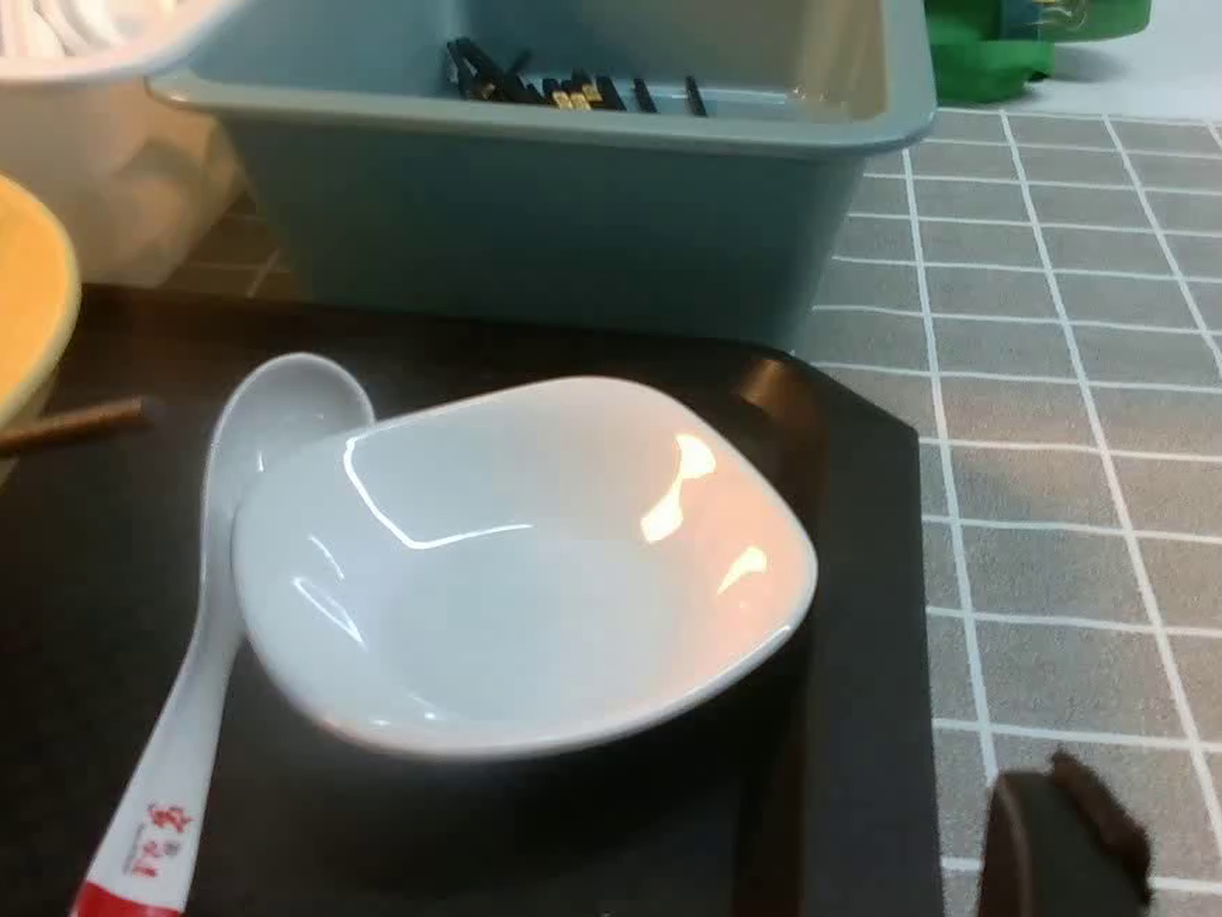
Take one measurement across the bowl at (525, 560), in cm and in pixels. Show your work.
Real size ≈ 12.6 cm
Edges: (249, 640), (789, 509)
Size in the image = sqrt((789 - 249)^2 + (640 - 509)^2) = 556 px
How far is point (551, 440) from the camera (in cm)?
34.3
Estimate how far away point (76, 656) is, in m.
0.309
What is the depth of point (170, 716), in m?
0.281
